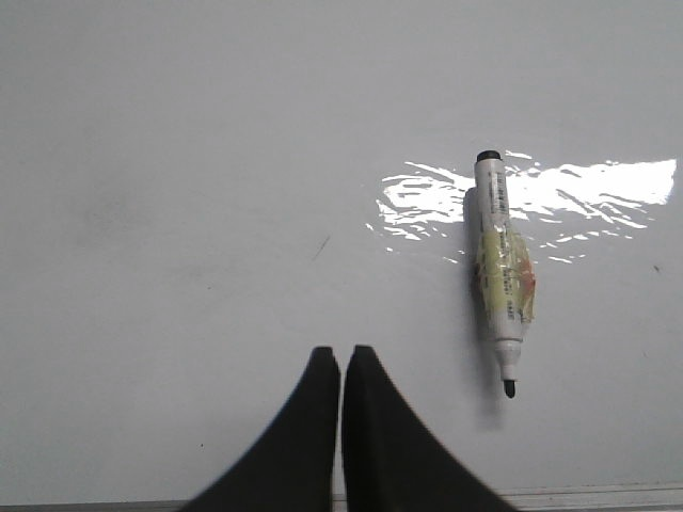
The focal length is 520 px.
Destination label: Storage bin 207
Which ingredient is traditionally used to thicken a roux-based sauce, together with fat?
Wheat flour.
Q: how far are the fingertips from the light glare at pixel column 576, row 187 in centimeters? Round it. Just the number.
24
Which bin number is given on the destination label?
The destination label gives bin number 207.
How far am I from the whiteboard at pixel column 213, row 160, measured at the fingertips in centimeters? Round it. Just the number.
24
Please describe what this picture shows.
A white marker-like pen with a dark tip and a worn, yellowish label rests against a pale, glossy surface that reflects a bright light, with dark gripper jaws at the bottom edge.
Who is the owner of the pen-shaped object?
The photo cannot show that.
